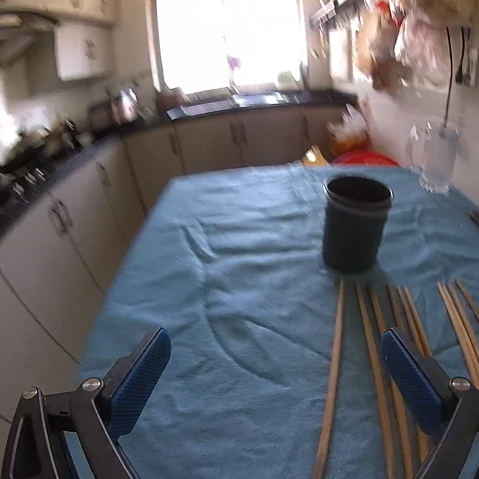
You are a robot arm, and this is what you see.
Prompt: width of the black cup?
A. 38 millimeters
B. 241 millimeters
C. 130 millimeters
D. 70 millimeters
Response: D. 70 millimeters

